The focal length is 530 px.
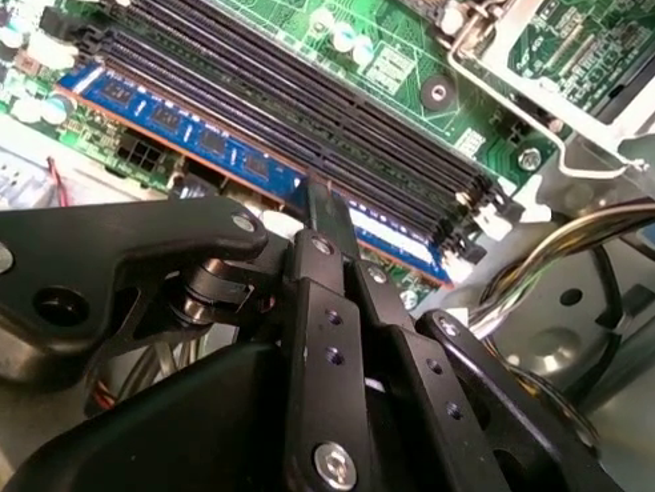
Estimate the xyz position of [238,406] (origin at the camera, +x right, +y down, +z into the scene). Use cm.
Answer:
(-1.3, 2.3, 7.6)

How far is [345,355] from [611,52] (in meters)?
0.149

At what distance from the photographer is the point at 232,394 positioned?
0.077 m

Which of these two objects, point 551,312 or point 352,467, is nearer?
point 352,467

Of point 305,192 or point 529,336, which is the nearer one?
point 305,192

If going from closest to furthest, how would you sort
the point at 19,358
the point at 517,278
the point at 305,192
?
1. the point at 19,358
2. the point at 305,192
3. the point at 517,278

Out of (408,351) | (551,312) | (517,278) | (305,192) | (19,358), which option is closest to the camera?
(19,358)

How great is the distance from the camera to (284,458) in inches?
2.49

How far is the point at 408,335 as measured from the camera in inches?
4.15

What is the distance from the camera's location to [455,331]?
4.94 inches

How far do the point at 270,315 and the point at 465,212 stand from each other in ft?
0.351

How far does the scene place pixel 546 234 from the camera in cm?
21.9

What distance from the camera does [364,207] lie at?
7.31 inches

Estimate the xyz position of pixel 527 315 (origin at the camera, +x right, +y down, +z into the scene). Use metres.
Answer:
(0.091, 0.031, 0.246)

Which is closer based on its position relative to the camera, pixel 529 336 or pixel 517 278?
pixel 517 278

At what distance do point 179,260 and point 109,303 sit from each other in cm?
2.5

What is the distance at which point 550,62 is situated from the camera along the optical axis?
174 mm

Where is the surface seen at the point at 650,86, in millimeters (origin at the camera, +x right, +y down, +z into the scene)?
(95, -47, 159)

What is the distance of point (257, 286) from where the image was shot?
11.4 centimetres

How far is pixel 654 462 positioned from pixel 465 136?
167 millimetres

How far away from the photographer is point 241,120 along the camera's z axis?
0.555ft

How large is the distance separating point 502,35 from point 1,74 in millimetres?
158

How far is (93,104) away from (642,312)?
246 millimetres
